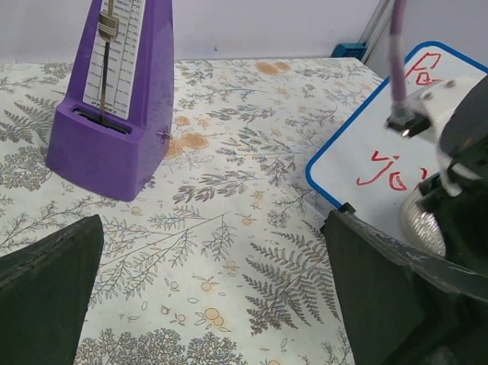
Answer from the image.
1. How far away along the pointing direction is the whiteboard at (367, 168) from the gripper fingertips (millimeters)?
187 millimeters
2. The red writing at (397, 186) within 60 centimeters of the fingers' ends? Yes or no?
yes
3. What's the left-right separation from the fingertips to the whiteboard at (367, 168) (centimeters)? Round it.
16 centimeters to the right
